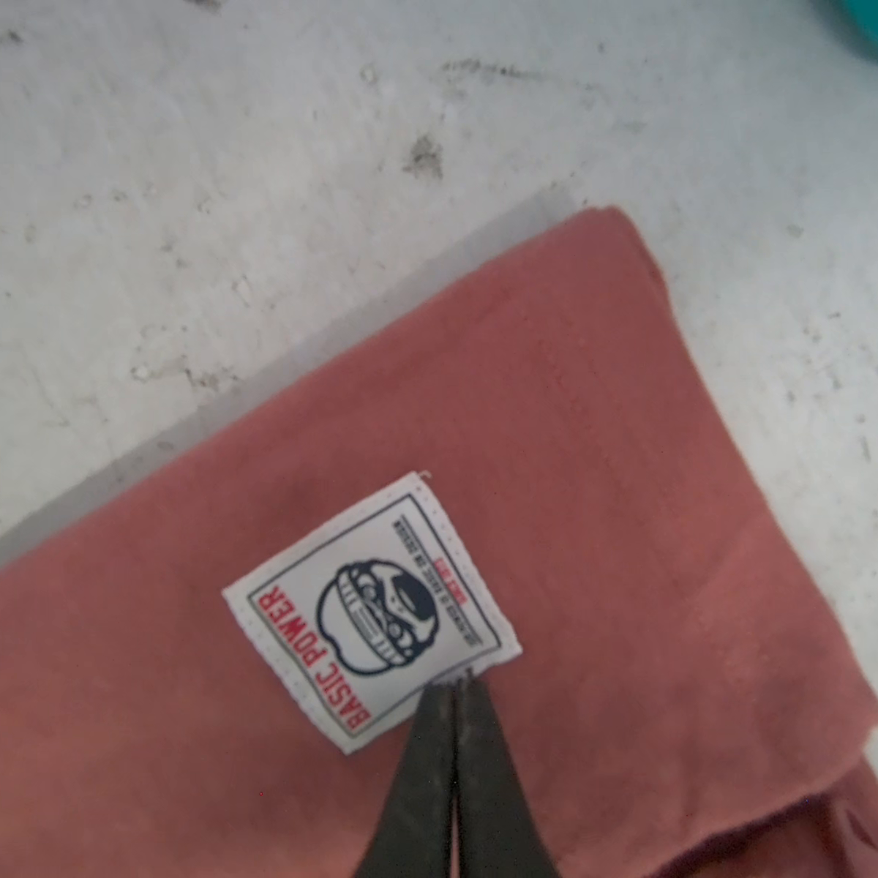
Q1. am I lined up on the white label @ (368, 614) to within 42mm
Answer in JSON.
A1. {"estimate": true}

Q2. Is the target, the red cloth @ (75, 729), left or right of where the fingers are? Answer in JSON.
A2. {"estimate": "left"}

